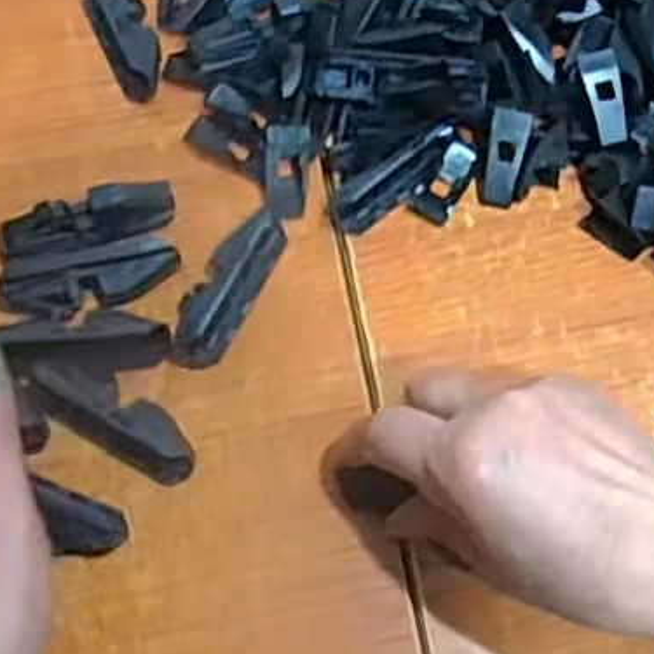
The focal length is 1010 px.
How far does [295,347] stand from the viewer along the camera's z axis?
0.423 meters

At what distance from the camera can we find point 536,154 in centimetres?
44.7

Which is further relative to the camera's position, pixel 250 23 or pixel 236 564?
pixel 250 23

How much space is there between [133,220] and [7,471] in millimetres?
152

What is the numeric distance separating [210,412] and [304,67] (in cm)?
16.5

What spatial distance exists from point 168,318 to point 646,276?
0.206 m

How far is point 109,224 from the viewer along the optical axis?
44.1 centimetres

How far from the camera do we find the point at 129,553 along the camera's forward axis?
1.270 ft

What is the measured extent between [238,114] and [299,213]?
58 mm

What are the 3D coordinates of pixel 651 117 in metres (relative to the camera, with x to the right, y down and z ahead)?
(0.142, -0.091, 0.439)

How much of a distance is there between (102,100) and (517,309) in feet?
0.712

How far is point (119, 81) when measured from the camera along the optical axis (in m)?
0.487

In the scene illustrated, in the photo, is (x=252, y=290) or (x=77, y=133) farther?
(x=77, y=133)

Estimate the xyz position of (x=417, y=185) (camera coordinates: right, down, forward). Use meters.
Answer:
(0.040, -0.062, 0.448)

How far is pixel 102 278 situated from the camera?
16.70 inches

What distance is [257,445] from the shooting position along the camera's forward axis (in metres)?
0.404

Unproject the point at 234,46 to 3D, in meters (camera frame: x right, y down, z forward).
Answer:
(-0.042, -0.128, 0.475)

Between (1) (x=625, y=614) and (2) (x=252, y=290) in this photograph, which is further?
(2) (x=252, y=290)

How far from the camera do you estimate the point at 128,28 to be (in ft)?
1.567

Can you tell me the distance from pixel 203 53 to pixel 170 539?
224 mm

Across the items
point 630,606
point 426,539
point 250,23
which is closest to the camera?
point 630,606

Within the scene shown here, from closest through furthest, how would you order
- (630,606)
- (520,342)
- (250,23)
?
(630,606) < (520,342) < (250,23)

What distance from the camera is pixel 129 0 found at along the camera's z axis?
19.56 inches
